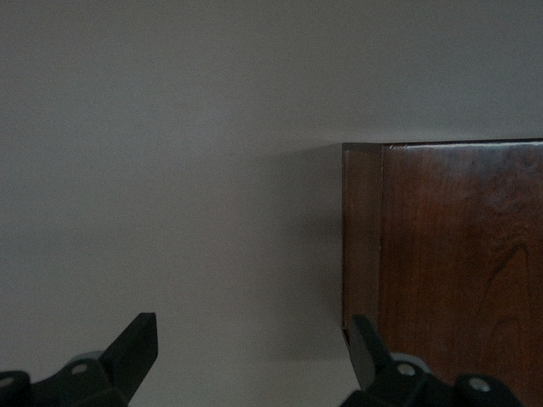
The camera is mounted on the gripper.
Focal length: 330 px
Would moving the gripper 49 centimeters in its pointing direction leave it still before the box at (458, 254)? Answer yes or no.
no
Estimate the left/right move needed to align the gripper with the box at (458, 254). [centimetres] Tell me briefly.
Around 21.7 centimeters right.
